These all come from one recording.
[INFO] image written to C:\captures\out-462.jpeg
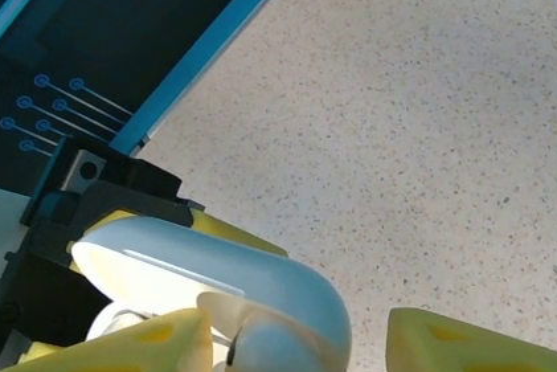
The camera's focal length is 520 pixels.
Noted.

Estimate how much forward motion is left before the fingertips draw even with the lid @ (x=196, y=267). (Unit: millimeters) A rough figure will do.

12 millimeters.

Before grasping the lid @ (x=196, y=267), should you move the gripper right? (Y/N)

N.

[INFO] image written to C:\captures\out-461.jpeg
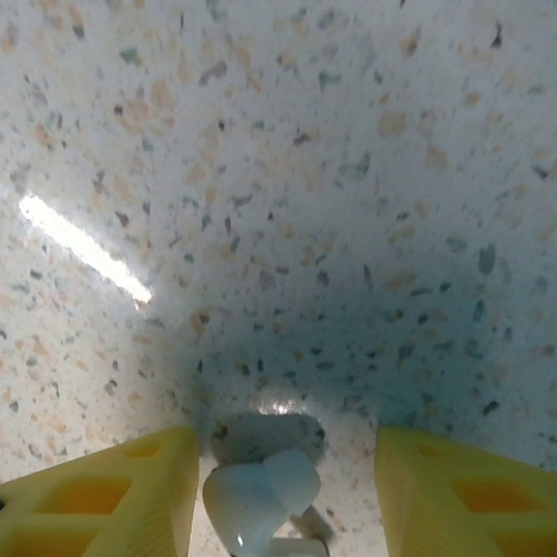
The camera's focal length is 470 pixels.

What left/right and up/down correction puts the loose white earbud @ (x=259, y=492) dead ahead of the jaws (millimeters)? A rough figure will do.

5 millimeters left; 3 millimeters down.

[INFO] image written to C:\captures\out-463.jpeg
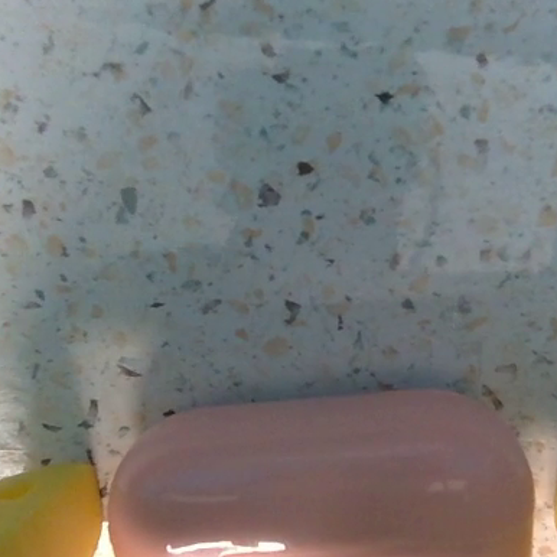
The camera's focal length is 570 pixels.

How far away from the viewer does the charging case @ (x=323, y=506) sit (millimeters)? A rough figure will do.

71 millimeters.

